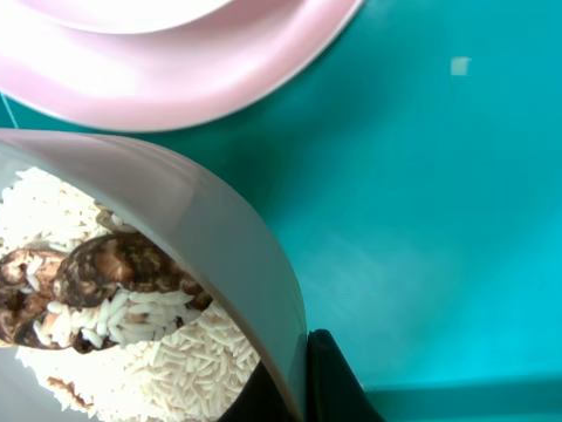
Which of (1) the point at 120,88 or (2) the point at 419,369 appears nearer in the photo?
(1) the point at 120,88

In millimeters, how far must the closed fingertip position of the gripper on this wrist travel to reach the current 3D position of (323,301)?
85

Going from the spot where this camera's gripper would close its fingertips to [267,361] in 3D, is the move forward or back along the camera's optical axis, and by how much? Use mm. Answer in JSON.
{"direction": "back", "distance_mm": 30}

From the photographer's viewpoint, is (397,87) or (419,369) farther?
(419,369)

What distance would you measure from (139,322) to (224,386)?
0.092 ft

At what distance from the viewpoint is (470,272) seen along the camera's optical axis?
0.16 metres

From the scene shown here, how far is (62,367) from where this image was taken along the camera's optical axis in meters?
0.12

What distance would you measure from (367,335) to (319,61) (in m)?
0.13

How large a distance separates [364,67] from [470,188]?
0.06 metres

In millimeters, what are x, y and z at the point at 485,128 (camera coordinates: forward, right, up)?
(141, 79, 32)

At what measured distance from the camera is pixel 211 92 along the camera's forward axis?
13.5cm

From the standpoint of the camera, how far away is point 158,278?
99 mm

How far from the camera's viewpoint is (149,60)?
0.14m

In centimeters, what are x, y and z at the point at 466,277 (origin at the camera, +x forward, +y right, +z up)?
(16.3, 8.3, -2.9)

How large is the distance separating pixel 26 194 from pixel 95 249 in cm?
2.5

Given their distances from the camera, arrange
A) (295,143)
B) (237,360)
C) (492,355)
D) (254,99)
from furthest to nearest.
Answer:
(492,355)
(295,143)
(254,99)
(237,360)

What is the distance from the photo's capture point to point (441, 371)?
0.602 feet

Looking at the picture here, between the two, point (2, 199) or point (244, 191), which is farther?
point (244, 191)

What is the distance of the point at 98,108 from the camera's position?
0.14 m

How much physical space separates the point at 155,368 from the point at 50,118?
0.390 feet

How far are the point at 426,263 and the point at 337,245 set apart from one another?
40 millimetres

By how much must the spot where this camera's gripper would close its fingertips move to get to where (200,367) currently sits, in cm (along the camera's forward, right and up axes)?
(0.8, -2.6, -0.8)

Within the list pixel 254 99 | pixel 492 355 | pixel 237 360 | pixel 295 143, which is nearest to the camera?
pixel 237 360

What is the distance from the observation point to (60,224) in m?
0.10

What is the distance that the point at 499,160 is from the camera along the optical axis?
144 mm

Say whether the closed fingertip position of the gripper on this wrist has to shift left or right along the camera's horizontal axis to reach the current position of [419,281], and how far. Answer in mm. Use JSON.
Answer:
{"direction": "right", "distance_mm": 58}

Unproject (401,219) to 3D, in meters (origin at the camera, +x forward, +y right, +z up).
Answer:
(0.159, 0.051, -0.004)
